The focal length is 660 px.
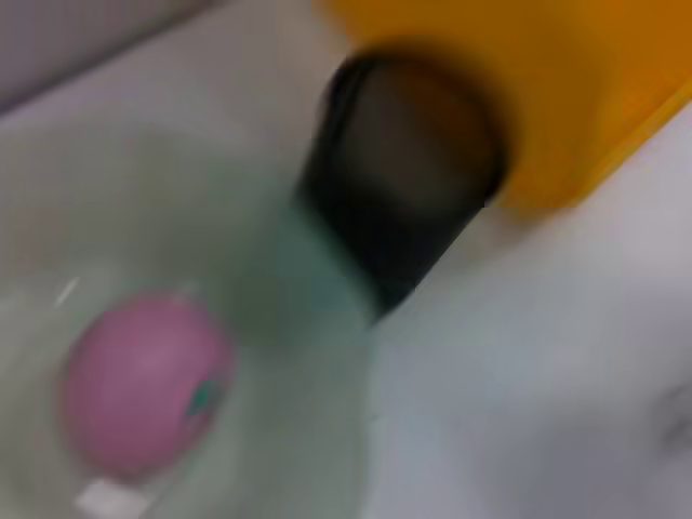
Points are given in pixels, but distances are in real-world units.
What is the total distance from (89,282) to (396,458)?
0.517ft

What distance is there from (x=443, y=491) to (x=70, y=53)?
0.283 metres

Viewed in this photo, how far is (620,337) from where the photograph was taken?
34.0 cm

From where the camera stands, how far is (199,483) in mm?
272

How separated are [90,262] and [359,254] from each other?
0.121 meters

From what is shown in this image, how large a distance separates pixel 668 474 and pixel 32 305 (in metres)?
0.302

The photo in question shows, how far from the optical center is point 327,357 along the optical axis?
0.287m

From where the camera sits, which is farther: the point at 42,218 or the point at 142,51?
the point at 142,51

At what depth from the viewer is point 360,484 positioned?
0.774 ft

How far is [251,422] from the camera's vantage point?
28.6cm

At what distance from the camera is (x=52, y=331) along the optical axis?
0.284 metres

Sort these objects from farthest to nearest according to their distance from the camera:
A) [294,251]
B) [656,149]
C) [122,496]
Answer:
[656,149]
[294,251]
[122,496]

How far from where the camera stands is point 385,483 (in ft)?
0.946

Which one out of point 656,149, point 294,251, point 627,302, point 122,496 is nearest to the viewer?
point 122,496

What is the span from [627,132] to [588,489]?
17.1 cm

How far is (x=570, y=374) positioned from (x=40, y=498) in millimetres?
242

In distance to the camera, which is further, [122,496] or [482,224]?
[482,224]

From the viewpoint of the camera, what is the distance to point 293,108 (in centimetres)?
35.0

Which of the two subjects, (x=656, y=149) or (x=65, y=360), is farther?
(x=656, y=149)

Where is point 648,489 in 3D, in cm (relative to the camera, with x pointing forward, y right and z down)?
(31.1, 14.5, 10.7)

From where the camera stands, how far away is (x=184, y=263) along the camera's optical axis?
301 millimetres

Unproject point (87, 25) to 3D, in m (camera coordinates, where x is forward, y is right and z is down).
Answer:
(0.346, -0.131, -0.124)

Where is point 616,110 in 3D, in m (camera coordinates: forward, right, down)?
(0.319, 0.134, -0.073)
